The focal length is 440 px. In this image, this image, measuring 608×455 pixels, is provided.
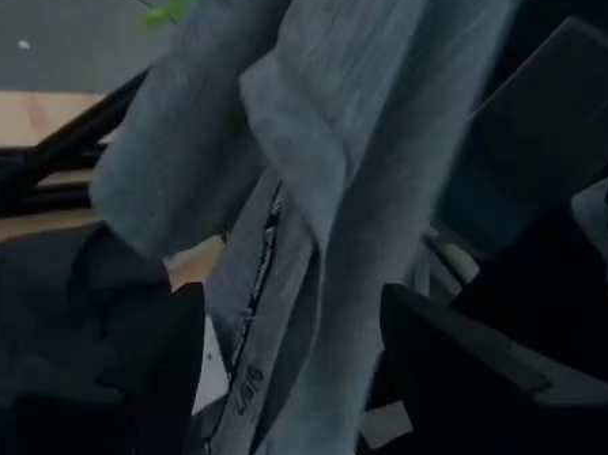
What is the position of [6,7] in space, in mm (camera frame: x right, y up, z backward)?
(-1375, 1021, -1890)

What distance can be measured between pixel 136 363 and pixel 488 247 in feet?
5.616

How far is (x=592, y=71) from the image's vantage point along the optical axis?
1.583 metres

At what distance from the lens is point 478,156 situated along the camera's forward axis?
175.3 centimetres

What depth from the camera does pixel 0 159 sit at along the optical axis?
384mm

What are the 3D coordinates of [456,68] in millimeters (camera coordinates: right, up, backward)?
(45, 47, -135)

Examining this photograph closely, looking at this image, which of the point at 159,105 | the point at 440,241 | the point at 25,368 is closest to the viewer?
the point at 159,105

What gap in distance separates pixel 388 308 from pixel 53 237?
0.785 ft

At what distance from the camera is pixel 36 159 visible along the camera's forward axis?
349 millimetres

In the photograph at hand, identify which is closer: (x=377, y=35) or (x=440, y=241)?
(x=377, y=35)

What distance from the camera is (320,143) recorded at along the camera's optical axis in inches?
4.88

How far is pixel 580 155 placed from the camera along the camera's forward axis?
5.520ft

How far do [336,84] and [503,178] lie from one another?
71.61 inches

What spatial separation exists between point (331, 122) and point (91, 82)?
6.775 ft

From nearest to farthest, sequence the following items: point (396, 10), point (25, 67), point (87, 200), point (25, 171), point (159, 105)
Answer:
1. point (396, 10)
2. point (159, 105)
3. point (25, 171)
4. point (87, 200)
5. point (25, 67)

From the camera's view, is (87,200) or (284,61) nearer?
(284,61)

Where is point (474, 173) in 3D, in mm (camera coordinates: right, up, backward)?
(638, 205, -1735)

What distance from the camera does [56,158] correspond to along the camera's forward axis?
354 millimetres

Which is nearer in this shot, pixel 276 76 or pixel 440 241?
pixel 276 76

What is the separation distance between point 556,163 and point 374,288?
1815mm

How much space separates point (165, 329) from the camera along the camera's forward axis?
0.248 feet

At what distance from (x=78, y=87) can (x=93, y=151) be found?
1669mm

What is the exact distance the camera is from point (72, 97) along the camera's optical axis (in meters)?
0.506
